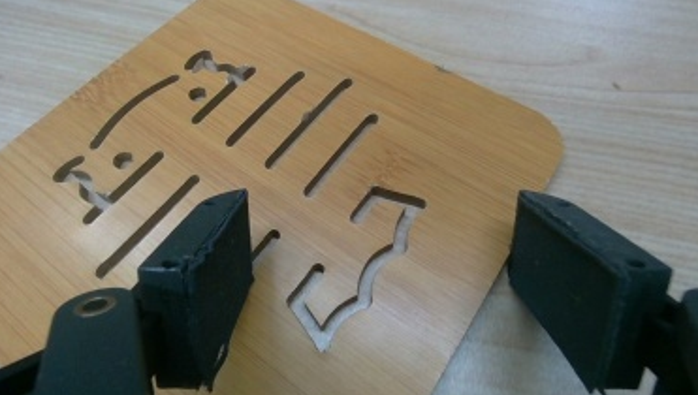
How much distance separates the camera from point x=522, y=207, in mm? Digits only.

86

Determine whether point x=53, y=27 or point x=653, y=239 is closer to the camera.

point x=653, y=239

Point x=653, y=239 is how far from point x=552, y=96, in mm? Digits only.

53

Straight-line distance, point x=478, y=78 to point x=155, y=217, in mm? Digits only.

112

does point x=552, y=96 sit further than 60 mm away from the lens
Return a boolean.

True

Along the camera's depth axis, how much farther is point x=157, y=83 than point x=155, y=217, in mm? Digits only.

23

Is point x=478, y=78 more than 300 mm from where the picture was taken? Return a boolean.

False

